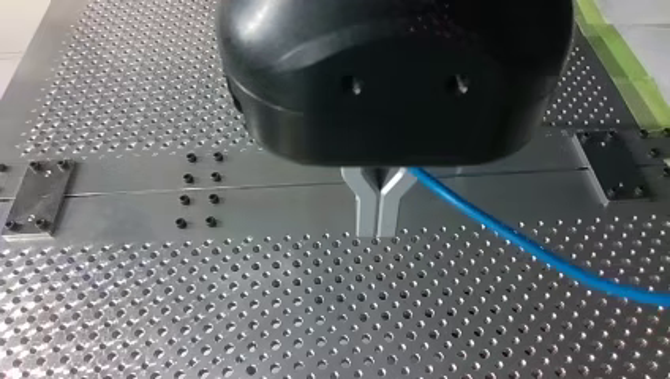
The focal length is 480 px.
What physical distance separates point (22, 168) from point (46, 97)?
0.121m

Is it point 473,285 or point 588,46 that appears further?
point 588,46

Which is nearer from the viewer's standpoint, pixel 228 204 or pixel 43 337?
pixel 43 337

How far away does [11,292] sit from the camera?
45.1 cm

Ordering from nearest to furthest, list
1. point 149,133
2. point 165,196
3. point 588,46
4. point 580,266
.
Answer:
point 580,266, point 165,196, point 149,133, point 588,46

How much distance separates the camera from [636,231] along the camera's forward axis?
49.0 cm

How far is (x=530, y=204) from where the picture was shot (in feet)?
1.675

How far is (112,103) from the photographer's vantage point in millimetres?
607

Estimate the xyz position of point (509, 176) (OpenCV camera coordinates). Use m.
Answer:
(0.188, -0.031, 0.534)

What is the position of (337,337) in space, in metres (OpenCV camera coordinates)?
(-0.003, 0.118, 0.425)

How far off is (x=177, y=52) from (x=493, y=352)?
21.71 inches

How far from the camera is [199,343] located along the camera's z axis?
423 mm

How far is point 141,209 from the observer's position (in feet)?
1.667

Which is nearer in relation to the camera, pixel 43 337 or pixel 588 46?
pixel 43 337

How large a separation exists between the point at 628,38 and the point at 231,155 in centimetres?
57.5

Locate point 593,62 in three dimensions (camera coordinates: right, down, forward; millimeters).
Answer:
(340, -191, 648)

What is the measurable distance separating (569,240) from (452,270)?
4.96 inches

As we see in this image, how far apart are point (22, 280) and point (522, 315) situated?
0.470 metres

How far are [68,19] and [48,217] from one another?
37.3 cm

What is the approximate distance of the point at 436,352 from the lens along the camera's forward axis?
417 millimetres

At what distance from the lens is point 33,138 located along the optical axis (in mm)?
571

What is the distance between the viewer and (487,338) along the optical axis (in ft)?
1.393

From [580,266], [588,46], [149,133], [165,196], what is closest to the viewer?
[580,266]
